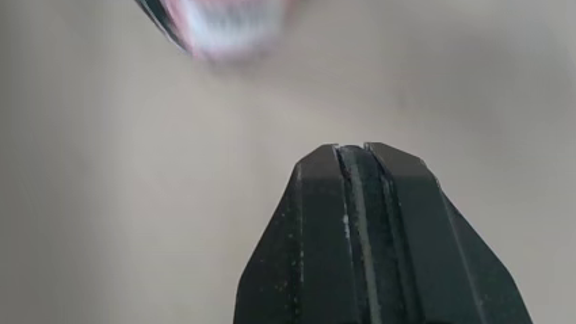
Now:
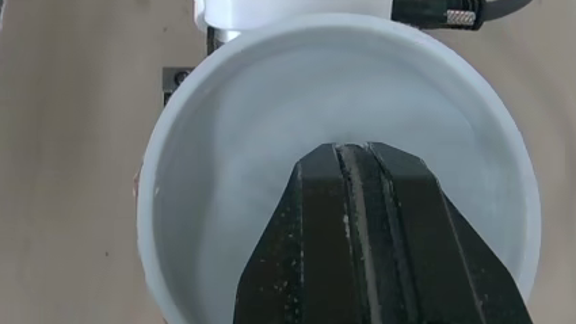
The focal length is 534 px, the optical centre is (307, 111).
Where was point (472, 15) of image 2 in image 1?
moved
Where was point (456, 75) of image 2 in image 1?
moved
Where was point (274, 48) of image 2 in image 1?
moved
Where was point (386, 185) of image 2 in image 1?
on the gripper
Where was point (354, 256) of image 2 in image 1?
on the gripper
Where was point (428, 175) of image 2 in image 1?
on the gripper
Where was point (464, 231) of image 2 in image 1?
on the gripper
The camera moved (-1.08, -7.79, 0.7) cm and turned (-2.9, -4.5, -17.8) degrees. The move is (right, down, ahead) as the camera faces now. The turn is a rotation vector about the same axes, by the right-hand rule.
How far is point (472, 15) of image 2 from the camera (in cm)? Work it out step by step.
Same point in image 1: it moved, so can't triangulate
Depth: about 16.3 cm
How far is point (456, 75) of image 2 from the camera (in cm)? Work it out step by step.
Same point in image 1: it moved, so can't triangulate
Depth: about 9.3 cm
